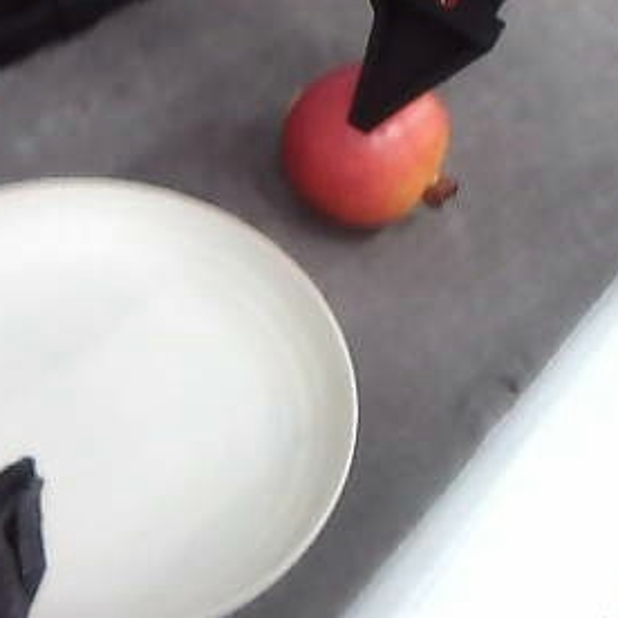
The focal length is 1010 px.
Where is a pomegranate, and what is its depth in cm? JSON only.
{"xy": [366, 178], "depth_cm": 47.5}
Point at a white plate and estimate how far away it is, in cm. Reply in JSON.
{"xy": [106, 332], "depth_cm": 42.6}
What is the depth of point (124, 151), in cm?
50.1
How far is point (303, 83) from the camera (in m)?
0.57
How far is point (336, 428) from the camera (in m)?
0.41
